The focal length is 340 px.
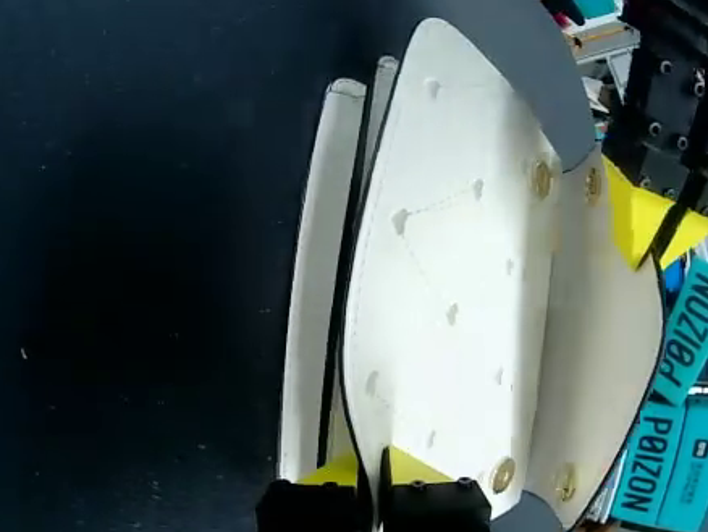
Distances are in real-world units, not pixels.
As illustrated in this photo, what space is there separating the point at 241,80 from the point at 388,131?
0.065m

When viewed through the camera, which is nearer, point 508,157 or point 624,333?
point 624,333

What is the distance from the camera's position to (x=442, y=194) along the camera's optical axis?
117 mm

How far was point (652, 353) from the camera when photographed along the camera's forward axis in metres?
0.090

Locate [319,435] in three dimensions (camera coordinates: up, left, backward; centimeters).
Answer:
(-6.3, 1.4, -11.6)

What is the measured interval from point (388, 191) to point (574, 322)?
0.115 m

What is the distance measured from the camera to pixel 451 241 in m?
0.121

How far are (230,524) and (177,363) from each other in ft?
0.208

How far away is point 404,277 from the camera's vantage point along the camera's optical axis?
10.7 cm

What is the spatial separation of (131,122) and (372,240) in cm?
9.2

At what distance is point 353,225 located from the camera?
13.5 centimetres

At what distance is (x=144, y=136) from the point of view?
9.4 centimetres

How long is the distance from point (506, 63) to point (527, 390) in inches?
10.72

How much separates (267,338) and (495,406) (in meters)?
0.105

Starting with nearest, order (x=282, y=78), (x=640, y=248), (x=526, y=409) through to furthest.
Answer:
(x=640, y=248) < (x=282, y=78) < (x=526, y=409)

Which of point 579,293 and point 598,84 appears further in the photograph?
point 598,84

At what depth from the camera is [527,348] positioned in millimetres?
153

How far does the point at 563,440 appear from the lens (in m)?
0.127

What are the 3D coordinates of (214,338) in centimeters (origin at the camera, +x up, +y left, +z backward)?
(-2.2, 4.5, -10.2)

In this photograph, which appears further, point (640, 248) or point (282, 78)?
point (282, 78)

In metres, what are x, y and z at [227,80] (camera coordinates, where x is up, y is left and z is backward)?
(0.073, 0.049, -0.112)

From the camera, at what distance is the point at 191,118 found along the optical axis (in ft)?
0.340

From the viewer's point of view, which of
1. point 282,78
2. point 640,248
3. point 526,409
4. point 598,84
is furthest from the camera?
point 598,84
